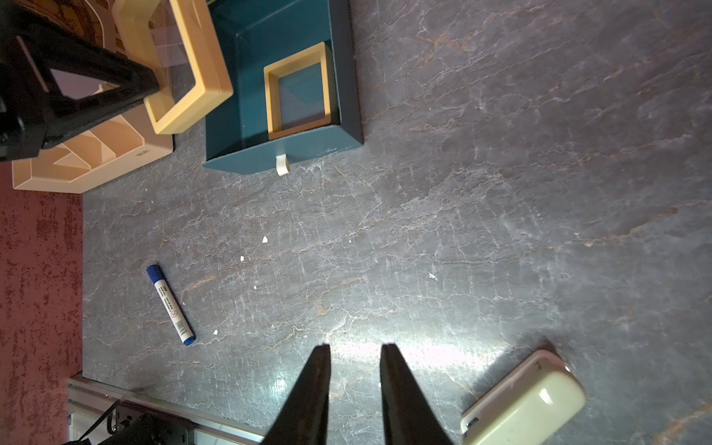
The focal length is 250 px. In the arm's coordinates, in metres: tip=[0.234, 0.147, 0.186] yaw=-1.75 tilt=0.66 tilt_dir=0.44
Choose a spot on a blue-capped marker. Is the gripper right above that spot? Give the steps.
Blue-capped marker: at (170, 305)
Where the gripper would land: (424, 281)
Gap right in the picture ≈ -0.389 m
Gap up in the picture ≈ -0.061 m
Picture right, in the arm's axes = (cos(yaw), sin(yaw)) = (cos(-1.75), sin(-1.75)) = (-0.178, -0.984)
Picture up, in the arm's axes = (-sin(yaw), cos(yaw)) = (0.984, -0.178)
Move = gap right × picture right + gap up × picture up = -0.389 × (-0.178, -0.984) + (-0.061) × (0.984, -0.178) = (0.009, 0.394) m
New position = tip + move = (0.234, 0.147) + (0.009, 0.394) = (0.243, 0.541) m
Length of the move = √(0.009² + 0.394²) = 0.394 m
Lined up (within 0.02 m)? 0.394 ≥ 0.02, so no
